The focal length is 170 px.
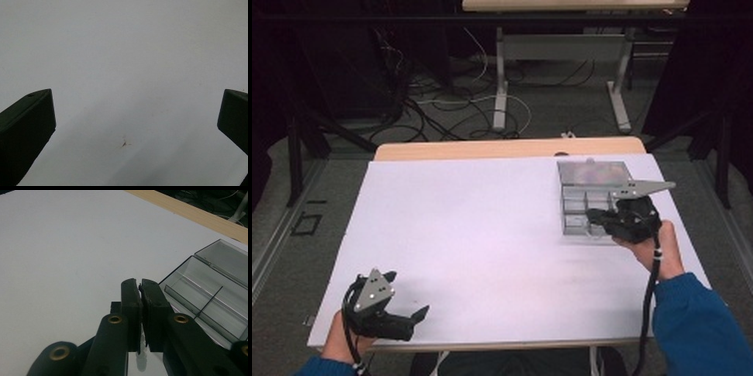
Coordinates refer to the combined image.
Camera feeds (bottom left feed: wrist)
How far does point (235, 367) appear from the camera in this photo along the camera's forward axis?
47mm

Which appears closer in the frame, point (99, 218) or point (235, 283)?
point (235, 283)

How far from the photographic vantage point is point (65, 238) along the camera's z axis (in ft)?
1.170

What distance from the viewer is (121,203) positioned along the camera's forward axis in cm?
44.4

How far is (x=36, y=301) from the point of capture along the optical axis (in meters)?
0.264

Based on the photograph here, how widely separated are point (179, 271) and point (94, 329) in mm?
154

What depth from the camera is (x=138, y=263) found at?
0.316 metres

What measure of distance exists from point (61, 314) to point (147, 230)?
25.2cm

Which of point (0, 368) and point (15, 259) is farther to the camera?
point (15, 259)

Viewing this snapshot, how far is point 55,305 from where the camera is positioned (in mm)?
261

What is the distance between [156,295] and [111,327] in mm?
30

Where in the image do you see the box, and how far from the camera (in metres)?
(227,302), 0.260 metres

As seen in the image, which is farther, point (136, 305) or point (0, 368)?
point (0, 368)

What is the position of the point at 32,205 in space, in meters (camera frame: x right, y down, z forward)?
(-0.242, -0.205, 0.439)

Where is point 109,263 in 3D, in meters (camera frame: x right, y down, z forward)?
(-0.027, -0.037, 0.315)

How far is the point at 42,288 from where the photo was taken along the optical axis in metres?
0.278

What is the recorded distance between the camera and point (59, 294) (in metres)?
0.272

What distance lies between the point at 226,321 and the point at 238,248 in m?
0.169
